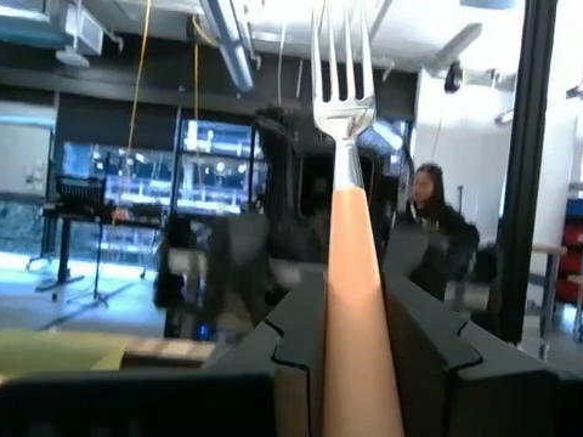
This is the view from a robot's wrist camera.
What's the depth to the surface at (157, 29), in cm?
447.8 cm.
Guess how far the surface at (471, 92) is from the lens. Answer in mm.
4191 mm.
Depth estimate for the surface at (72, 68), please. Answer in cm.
458.6 cm.
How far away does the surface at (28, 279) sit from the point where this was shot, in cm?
405.8 cm.
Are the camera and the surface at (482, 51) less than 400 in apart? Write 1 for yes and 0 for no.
1
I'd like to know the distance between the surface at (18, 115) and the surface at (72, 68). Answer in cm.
79.1 cm.
